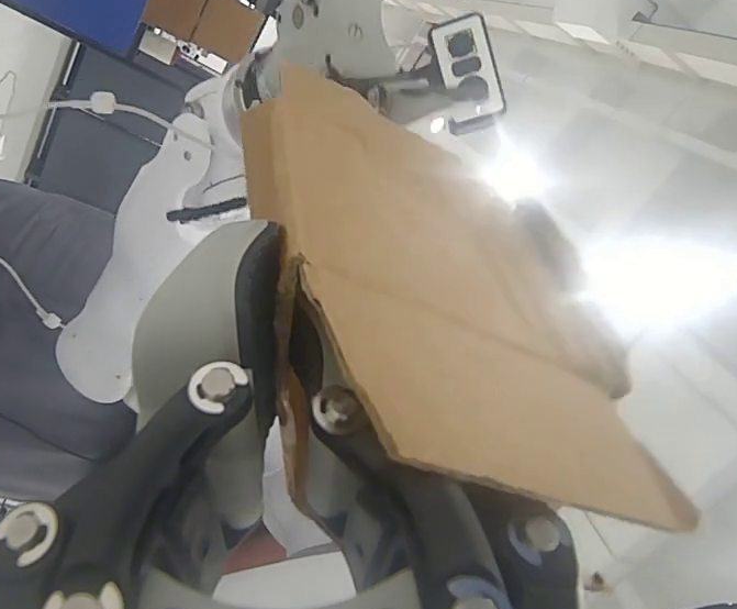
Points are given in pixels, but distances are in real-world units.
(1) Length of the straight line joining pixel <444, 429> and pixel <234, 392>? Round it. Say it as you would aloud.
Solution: Three centimetres
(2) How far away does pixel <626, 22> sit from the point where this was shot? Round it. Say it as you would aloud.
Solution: Five hundred sixty-nine centimetres
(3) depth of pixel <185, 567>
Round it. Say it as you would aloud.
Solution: Eight centimetres
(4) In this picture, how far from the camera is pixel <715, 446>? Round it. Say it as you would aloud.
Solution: Five hundred twelve centimetres
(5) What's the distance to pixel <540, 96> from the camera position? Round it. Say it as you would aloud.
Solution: Six hundred sixty centimetres
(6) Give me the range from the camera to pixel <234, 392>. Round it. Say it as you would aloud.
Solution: Nine centimetres
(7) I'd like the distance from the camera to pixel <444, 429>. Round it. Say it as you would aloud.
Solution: Nine centimetres
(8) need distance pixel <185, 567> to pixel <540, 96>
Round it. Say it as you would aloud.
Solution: Seven hundred thirty-three centimetres
